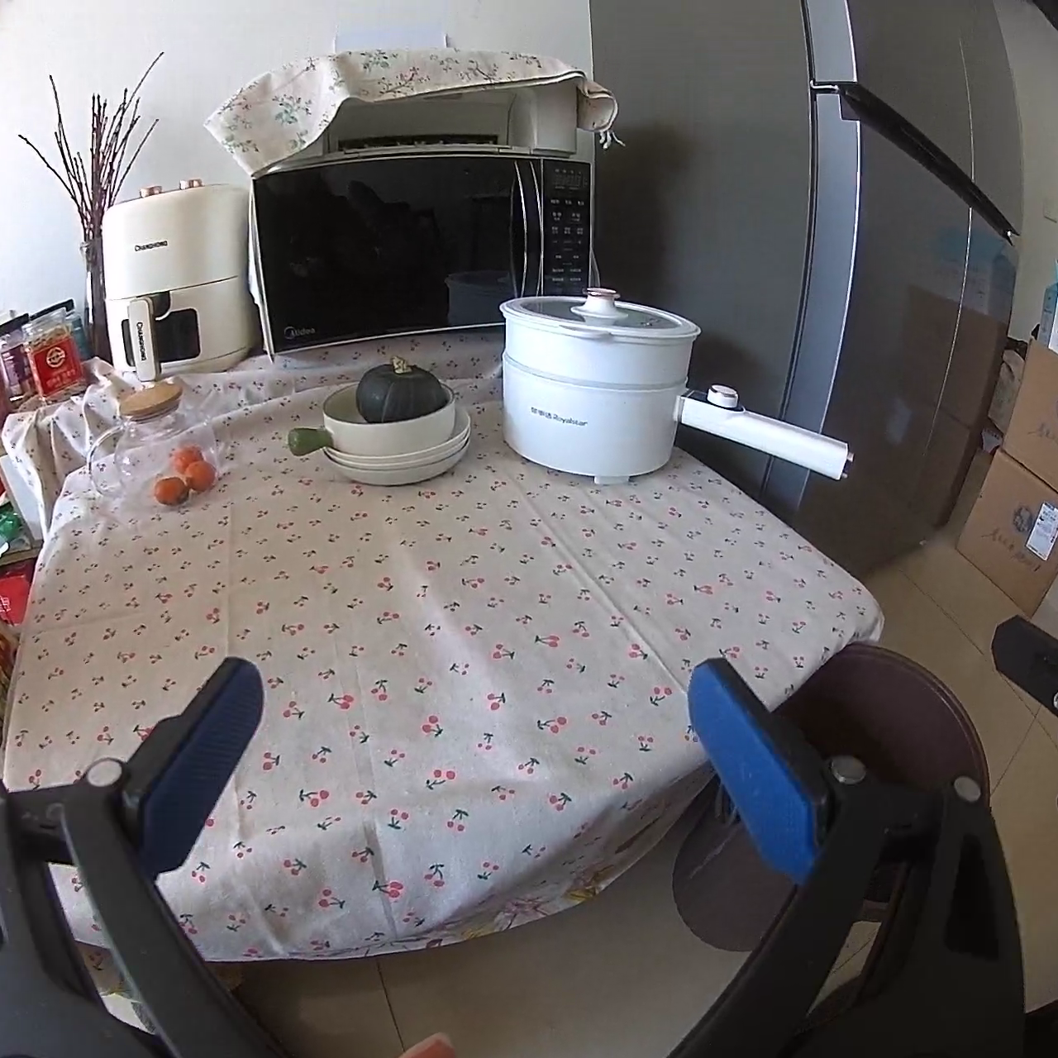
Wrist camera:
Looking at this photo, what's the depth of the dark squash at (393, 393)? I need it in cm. 52.8
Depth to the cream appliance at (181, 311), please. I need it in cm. 58.6
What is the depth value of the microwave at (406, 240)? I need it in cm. 56.9
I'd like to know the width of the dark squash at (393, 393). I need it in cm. 9.3
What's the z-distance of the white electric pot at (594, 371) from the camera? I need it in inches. 19.1
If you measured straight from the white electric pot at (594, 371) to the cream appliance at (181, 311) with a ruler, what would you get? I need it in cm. 56.1
